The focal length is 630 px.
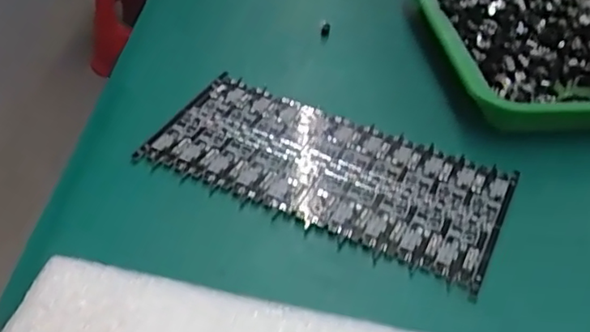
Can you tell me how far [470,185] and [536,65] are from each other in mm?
114

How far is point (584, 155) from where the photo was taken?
13.30 inches

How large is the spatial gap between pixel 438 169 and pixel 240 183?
0.094 meters

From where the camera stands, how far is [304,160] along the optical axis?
0.976ft

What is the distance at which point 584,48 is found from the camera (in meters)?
0.371

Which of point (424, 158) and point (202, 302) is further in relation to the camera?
point (424, 158)

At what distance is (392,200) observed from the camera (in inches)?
11.06

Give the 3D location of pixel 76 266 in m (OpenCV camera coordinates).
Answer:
(-0.081, 0.037, 0.232)

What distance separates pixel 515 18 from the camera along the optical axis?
39.0cm

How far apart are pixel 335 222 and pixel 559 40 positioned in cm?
20.5

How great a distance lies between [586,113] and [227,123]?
180 millimetres

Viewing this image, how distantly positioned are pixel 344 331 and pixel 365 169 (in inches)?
3.78

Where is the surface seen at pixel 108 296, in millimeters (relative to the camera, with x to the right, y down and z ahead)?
(-66, 46, 222)

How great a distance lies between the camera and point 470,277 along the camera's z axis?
0.250m

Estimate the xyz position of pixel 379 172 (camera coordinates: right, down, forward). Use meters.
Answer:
(0.040, 0.003, 0.295)

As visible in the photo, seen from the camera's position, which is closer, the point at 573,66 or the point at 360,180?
the point at 360,180

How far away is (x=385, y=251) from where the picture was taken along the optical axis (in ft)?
0.849

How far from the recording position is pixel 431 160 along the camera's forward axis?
0.989 ft

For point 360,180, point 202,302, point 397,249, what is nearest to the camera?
point 202,302

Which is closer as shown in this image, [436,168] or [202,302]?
[202,302]

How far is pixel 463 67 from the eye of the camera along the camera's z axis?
32.9cm

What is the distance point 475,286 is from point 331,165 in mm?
87

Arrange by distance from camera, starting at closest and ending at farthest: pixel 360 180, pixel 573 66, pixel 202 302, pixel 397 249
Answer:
pixel 202 302 < pixel 397 249 < pixel 360 180 < pixel 573 66
